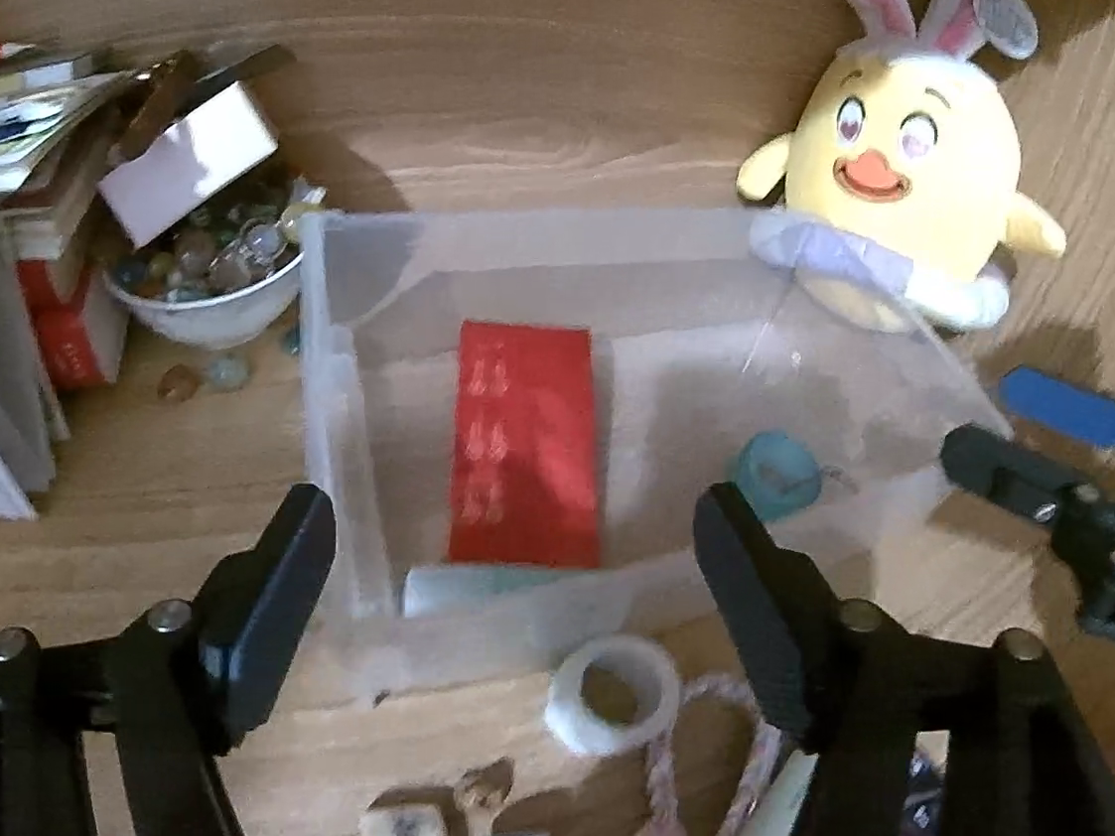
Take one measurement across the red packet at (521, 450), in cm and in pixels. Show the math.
True size ≈ 5.6 cm
Edge pixels: (452, 448), (598, 454)
Size in the image = √((598 − 452)² + (454 − 448)²) = 146 px
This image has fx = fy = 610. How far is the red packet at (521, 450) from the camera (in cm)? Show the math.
Distance = focal length × true size / size in the image = 610 × 5.6 / 146 = 23.4 cm
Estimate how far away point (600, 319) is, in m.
0.30
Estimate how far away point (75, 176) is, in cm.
18.8
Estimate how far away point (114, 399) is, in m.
0.24
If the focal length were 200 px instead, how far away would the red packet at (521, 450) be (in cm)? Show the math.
Distance = focal length × true size / size in the image = 200 × 5.6 / 146 = 7.7 cm
